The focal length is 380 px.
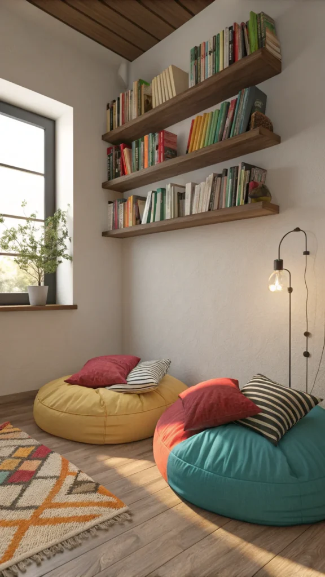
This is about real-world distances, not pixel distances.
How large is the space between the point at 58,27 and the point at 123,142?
1.06 metres

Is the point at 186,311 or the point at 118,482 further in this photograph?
the point at 186,311

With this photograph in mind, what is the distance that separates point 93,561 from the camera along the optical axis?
1302mm

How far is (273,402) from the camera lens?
1.79m

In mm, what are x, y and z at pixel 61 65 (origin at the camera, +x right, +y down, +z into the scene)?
(-906, -1997, 3377)

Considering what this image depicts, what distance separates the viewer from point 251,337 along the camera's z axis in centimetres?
261

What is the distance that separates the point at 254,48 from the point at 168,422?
2.36 meters

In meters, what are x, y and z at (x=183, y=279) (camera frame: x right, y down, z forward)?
(0.17, -0.08, 3.13)

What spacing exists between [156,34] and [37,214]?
6.33 feet

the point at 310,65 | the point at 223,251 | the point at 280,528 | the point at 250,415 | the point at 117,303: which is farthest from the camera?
the point at 117,303

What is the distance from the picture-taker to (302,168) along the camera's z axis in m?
2.35

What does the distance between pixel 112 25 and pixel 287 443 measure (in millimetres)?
3468

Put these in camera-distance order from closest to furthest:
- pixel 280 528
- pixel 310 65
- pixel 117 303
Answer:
1. pixel 280 528
2. pixel 310 65
3. pixel 117 303

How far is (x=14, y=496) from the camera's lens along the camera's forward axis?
1676 millimetres

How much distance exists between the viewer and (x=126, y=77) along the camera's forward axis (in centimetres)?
377

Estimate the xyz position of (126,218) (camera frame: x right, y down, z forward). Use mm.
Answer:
(-329, -634, 3408)

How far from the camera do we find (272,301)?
2496 mm

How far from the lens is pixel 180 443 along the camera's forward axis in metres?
1.81

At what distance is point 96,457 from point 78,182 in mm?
2381

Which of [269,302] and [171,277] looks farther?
[171,277]

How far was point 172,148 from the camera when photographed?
3.06m

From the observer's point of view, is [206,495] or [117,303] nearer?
[206,495]

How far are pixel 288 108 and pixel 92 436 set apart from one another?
2.40 metres
